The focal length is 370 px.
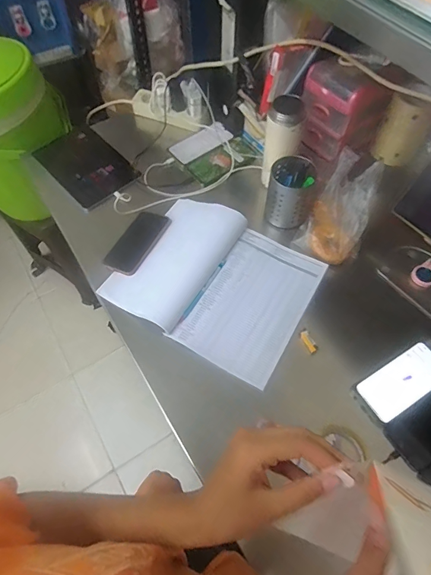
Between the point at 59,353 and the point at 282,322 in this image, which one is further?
the point at 59,353

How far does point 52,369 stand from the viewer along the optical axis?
1542 millimetres

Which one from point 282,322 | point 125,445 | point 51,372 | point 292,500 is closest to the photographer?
point 292,500

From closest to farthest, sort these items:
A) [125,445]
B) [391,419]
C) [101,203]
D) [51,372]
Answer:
[391,419] → [101,203] → [125,445] → [51,372]

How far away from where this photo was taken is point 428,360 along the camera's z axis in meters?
0.665

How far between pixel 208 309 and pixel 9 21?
1396 millimetres

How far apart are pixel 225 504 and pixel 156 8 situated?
1419 mm

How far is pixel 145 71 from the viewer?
1.303 metres

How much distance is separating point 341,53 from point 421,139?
24.8 cm

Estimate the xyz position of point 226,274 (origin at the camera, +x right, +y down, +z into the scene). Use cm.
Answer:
(2.2, -2.7, 75.1)

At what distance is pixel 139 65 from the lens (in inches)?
50.70

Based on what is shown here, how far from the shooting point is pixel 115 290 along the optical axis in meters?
0.742

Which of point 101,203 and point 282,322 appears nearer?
point 282,322

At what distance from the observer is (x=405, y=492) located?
28.4 centimetres

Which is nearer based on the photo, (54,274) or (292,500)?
(292,500)

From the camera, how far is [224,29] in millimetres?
790

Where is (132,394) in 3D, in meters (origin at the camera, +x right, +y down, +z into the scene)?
(-0.296, 0.380, 1.339)

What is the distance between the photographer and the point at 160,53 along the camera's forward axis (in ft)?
4.188

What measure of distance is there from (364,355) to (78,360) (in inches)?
47.84

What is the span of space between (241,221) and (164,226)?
0.551 feet

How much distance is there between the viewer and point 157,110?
95.8 cm

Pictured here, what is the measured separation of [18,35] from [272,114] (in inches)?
48.25

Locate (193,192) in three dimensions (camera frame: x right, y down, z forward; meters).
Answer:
(-0.051, -0.224, 0.882)
